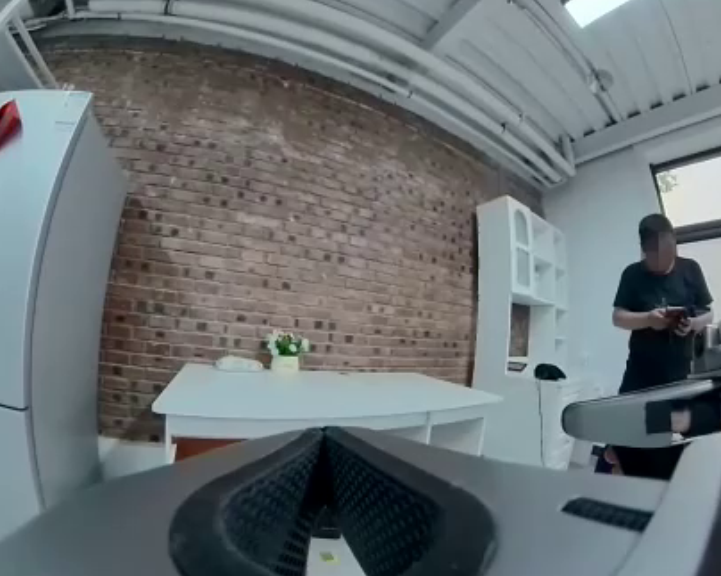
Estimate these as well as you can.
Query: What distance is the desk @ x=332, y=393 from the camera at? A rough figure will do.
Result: 0.9 m
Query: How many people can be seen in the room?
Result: There is one person in view.
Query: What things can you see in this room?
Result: I can see a refrigerator, a white table with a pot of flowers on it, a tall white shelving cabinet, a brick wall, a window, ceiling pipes, a standing person and a black gripper.
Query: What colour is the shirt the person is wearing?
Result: Black
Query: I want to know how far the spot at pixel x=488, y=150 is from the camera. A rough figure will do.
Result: 2.2 m
